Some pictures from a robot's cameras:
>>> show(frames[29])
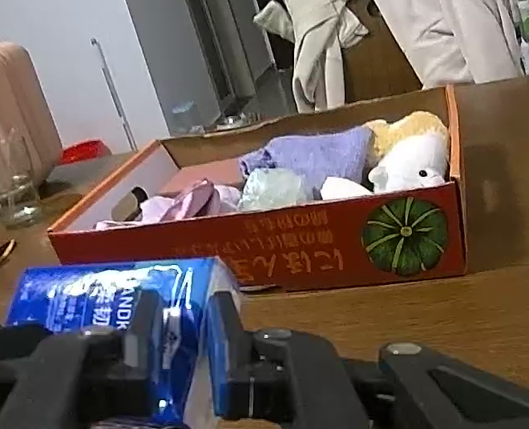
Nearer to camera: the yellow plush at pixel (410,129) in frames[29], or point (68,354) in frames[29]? point (68,354) in frames[29]
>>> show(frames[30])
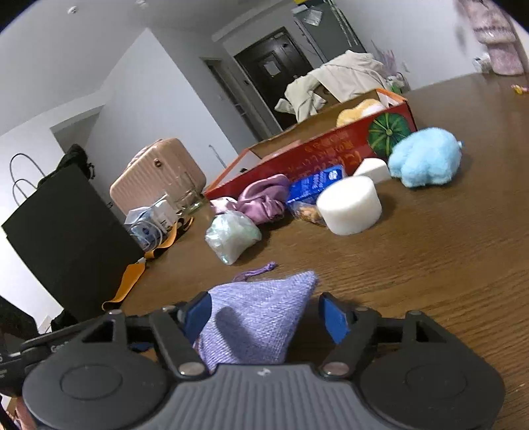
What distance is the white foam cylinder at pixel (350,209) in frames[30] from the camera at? 20.7 cm
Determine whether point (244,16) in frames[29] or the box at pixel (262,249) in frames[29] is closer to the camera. the box at pixel (262,249) in frames[29]
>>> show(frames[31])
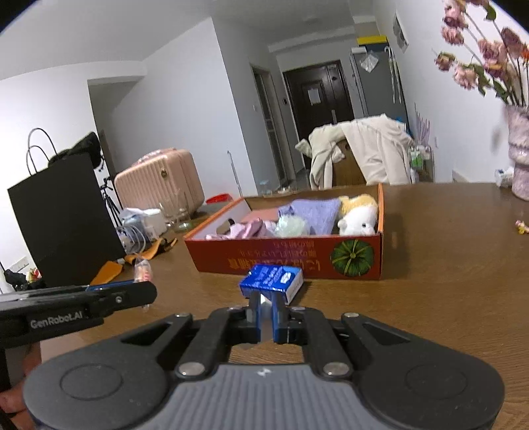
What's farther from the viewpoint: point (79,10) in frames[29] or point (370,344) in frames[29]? point (79,10) in frames[29]
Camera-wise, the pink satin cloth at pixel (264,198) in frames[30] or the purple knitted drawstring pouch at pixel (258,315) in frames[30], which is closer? the purple knitted drawstring pouch
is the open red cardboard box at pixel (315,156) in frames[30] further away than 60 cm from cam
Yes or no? no
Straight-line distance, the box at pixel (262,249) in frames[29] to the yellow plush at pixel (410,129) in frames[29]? 18.9 cm
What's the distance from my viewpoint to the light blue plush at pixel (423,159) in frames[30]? 19.2 cm
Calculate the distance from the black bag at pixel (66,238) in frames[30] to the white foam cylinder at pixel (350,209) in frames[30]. 56.3 cm
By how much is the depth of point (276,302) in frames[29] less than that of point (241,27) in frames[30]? 298.0 cm
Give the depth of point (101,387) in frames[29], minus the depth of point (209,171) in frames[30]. -301.6 cm
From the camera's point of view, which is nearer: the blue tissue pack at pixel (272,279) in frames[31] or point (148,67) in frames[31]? the blue tissue pack at pixel (272,279) in frames[31]
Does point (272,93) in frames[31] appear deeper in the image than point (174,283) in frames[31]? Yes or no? yes
